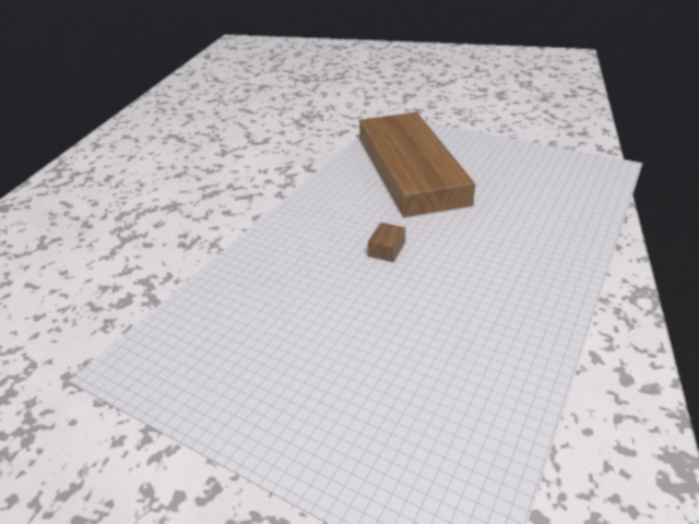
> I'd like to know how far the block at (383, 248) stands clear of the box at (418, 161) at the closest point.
3.3cm.
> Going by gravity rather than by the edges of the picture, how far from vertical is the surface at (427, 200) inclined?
0 degrees.
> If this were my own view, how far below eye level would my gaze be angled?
39 degrees.
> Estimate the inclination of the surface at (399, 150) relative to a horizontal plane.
0 degrees.
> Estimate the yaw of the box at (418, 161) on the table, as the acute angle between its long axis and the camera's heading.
11 degrees.
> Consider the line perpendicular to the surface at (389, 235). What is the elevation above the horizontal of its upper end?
90 degrees.
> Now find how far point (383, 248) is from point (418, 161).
12.4cm.
